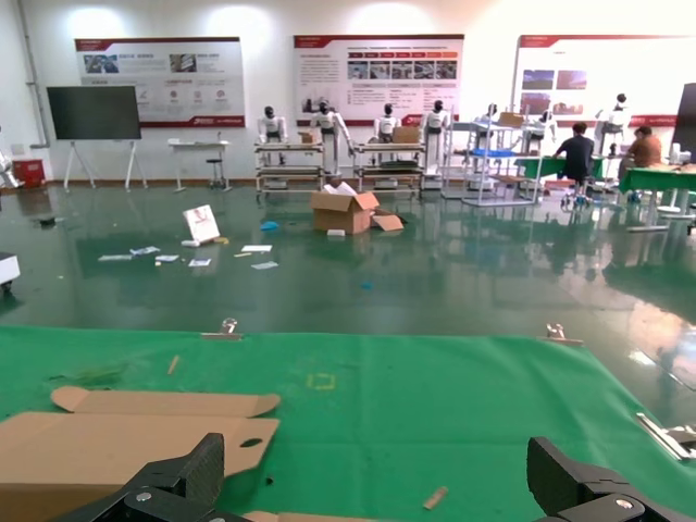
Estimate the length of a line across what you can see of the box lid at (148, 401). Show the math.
Physical size ≈ 30.2 cm
Endpoints: (51, 399), (277, 405)
Apparent size = √((277 − 51)² + (405 − 399)²) = 226 px
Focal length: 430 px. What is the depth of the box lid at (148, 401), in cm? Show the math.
Distance from the camera = focal length × physical size / apparent size = 430 × 30.2 / 226 = 57.5 cm
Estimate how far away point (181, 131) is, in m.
6.47
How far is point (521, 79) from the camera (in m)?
6.27
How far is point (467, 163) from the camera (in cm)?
640.5
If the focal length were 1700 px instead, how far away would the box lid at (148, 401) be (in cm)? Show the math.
Distance from the camera = focal length × physical size / apparent size = 1700 × 30.2 / 226 = 227.2 cm
